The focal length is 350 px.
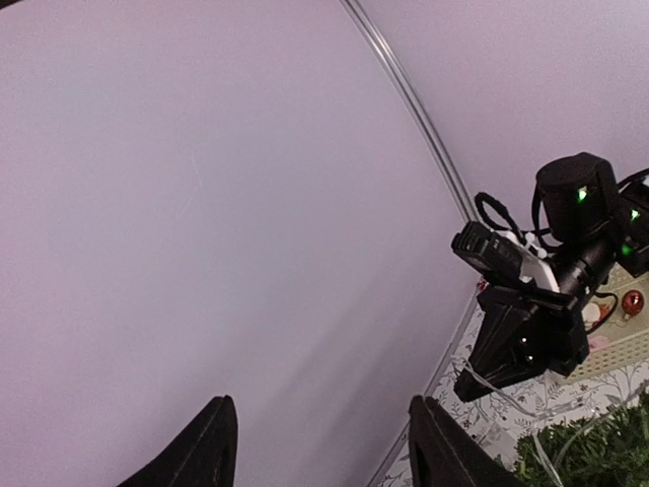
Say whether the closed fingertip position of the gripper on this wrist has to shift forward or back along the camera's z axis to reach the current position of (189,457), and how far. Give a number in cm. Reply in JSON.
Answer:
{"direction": "back", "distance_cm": 3.2}

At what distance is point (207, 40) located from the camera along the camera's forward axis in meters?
0.46

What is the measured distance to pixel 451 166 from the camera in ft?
2.68

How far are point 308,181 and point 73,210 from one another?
348 millimetres

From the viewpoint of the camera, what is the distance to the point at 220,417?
3.24 inches

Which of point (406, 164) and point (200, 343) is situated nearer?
point (200, 343)

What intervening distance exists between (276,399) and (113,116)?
1.424ft

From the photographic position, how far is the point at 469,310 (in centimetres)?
78.1

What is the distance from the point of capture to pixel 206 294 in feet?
1.36

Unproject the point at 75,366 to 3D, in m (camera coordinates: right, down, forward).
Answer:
(-0.270, 0.141, 0.297)

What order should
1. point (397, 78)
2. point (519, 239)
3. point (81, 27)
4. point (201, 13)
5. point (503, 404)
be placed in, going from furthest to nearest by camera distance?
point (397, 78), point (503, 404), point (201, 13), point (81, 27), point (519, 239)

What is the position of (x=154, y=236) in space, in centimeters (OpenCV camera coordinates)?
(-19.9, -0.2, 38.1)

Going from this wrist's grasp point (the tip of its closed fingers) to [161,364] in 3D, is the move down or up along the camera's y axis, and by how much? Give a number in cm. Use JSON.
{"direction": "down", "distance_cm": 9.7}

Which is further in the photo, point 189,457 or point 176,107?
point 176,107

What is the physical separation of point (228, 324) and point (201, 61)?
0.38m

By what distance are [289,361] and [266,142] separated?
0.33 m

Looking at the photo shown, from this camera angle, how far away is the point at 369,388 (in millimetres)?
563

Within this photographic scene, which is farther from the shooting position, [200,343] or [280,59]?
[280,59]

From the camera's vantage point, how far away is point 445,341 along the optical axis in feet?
2.39

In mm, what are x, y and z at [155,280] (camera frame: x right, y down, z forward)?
(-195, 49, 375)

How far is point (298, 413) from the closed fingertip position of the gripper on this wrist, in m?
0.43

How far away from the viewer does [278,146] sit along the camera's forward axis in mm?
518

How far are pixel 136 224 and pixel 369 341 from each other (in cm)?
41.6

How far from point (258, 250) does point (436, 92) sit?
57.4 cm

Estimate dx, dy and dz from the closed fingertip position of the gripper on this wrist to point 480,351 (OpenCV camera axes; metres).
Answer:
(0.125, 0.037, 0.149)

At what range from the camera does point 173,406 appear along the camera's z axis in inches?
14.19

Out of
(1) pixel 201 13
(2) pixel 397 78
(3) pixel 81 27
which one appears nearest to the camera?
(3) pixel 81 27
